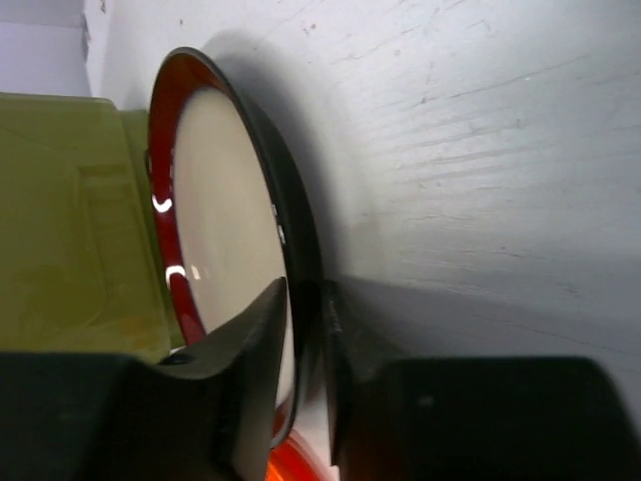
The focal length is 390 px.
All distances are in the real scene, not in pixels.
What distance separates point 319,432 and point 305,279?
0.087 metres

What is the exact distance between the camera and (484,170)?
87mm

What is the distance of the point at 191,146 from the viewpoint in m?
0.231

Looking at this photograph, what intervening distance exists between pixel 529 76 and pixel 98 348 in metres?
0.312

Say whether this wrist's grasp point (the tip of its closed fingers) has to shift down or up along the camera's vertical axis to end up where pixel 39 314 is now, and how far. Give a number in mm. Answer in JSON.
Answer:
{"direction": "down", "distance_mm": 29}

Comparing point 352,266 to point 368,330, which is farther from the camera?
point 352,266

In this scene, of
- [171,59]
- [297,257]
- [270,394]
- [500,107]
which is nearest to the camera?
[500,107]

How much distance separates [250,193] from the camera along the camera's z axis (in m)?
0.182

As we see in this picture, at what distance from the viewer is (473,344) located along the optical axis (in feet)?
0.322

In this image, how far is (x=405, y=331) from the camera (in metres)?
0.119

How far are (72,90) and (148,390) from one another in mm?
780

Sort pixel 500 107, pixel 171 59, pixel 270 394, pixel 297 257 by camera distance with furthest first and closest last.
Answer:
pixel 171 59 → pixel 297 257 → pixel 270 394 → pixel 500 107

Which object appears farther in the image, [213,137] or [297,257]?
[213,137]

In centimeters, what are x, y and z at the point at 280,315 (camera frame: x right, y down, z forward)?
(-1.3, 2.2, 12.5)

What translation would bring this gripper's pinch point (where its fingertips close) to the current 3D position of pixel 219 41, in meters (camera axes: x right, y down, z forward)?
(-0.043, -0.116, 0.039)

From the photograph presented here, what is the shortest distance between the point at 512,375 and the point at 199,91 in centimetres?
20.6

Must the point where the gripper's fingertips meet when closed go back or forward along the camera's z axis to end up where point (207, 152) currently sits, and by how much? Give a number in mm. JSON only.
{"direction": "forward", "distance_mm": 64}

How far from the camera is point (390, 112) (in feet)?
0.350

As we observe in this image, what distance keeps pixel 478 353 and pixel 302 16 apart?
4.64 inches

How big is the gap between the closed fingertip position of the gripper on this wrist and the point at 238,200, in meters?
0.069

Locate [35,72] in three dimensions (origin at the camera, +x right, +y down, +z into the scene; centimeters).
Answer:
(-45.8, -27.9, 62.2)

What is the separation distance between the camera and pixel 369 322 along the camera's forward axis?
0.133 meters

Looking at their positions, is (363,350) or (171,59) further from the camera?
(171,59)

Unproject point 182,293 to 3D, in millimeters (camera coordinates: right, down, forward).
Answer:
(-106, 36, 302)

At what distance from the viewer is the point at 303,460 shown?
196 mm

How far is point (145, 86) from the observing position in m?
0.329

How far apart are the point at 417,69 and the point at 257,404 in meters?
0.087
